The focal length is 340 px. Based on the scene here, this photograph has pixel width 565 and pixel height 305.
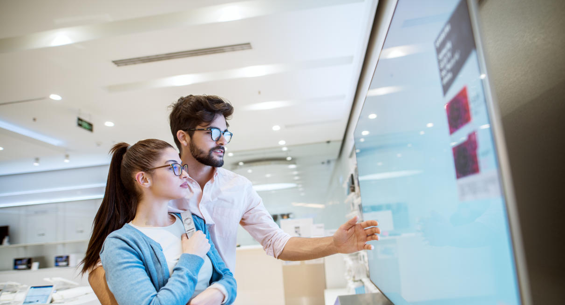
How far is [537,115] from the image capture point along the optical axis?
0.97 metres

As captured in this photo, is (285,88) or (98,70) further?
(285,88)

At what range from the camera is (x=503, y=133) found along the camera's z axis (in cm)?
51

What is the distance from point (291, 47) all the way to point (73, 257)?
6549mm

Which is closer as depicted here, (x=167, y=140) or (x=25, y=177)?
(x=167, y=140)

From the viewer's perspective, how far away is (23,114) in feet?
15.8

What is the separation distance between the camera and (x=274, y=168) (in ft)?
27.4

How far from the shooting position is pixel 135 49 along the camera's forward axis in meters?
3.38

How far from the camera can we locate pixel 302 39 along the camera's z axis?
345 centimetres

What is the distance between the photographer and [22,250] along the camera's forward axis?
7.68 meters

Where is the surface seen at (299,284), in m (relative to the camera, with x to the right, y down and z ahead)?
(0.27, 2.03, 5.22)

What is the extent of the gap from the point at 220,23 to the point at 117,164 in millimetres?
2047

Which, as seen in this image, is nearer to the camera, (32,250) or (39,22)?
(39,22)

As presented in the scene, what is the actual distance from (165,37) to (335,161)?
19.4 feet

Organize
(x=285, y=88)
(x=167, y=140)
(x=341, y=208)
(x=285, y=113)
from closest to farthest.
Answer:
1. (x=285, y=88)
2. (x=285, y=113)
3. (x=167, y=140)
4. (x=341, y=208)

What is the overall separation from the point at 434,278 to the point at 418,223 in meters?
0.16

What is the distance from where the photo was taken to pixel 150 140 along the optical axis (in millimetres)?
1438

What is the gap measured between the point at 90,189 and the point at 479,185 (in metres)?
9.00

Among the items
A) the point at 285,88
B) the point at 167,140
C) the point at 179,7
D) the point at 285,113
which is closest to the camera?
the point at 179,7

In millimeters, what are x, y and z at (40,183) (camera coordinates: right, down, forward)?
(-5814, 749, 8123)

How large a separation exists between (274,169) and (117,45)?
545cm

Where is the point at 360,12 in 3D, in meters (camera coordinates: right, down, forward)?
(0.70, -1.25, 3.02)

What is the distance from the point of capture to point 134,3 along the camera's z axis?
2732mm
